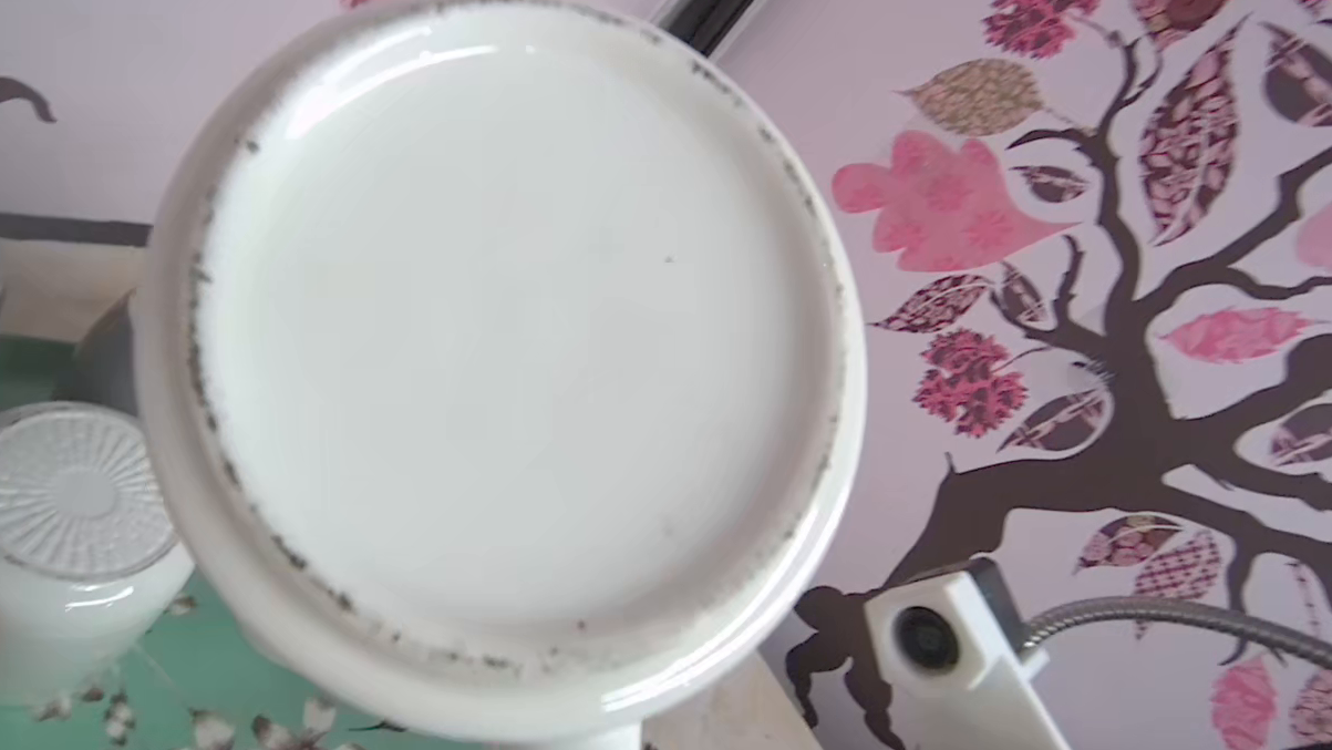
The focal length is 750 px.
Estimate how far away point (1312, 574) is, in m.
0.53
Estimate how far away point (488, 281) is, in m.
0.08
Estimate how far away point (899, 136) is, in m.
0.66
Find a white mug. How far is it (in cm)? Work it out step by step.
Pixel: (497, 322)
Edges: (247, 79), (747, 652)
Span in the image = √((747 − 247)² + (652 − 79)²) = 760 px
Real span ≈ 7.2 cm
Distance = focal length × real span ÷ span in the image = 750 × 7.2 ÷ 760 = 7.1 cm
